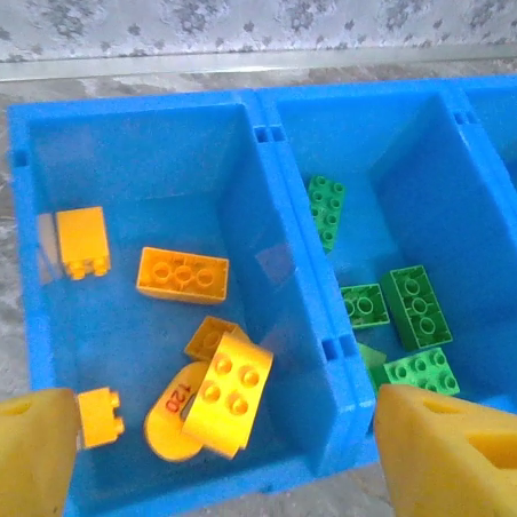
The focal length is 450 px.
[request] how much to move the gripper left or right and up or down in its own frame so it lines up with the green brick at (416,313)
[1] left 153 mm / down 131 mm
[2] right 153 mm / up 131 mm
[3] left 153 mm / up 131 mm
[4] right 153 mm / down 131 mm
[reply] 4
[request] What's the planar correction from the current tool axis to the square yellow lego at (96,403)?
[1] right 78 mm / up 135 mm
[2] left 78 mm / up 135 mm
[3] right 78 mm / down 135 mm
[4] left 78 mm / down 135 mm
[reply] 4
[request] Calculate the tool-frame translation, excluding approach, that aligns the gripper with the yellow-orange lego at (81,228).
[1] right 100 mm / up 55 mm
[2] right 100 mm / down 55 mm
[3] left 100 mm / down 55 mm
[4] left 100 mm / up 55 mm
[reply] 3
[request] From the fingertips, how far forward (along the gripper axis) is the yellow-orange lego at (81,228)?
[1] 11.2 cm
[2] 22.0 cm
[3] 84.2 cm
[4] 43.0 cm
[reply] 2
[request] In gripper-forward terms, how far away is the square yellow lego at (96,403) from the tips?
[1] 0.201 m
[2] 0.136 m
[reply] 2
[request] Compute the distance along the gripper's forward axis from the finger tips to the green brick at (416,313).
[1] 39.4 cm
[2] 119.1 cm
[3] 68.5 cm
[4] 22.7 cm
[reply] 4
